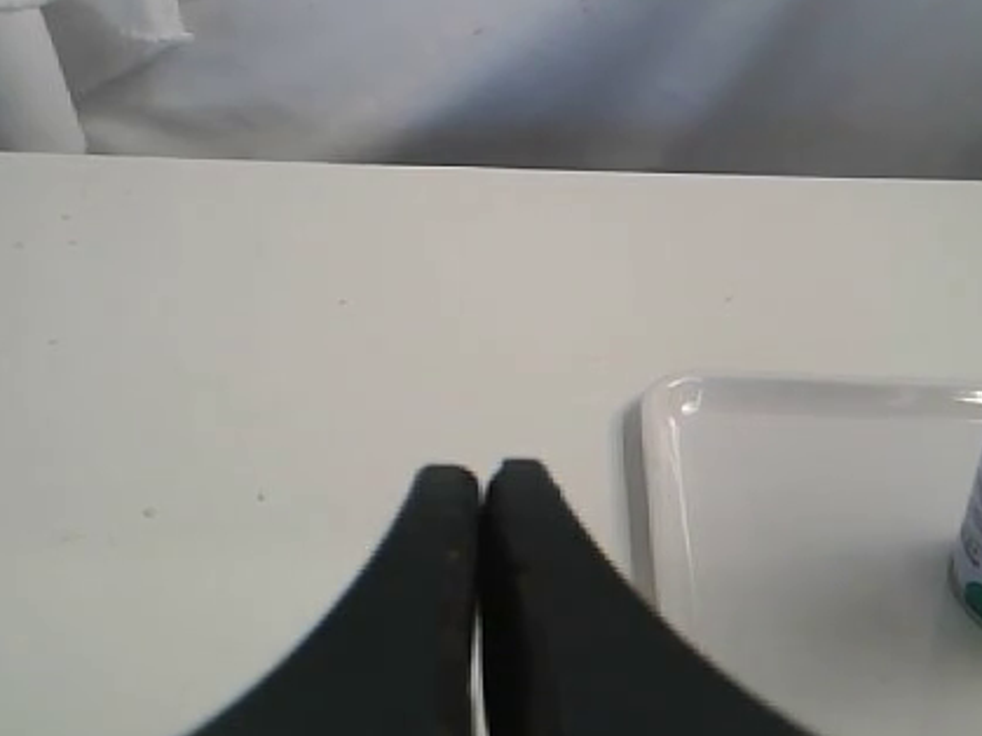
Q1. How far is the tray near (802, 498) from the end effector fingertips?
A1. Around 35.4 cm.

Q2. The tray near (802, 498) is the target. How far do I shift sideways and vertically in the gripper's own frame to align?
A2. 12.5 cm right / 16.3 cm down.

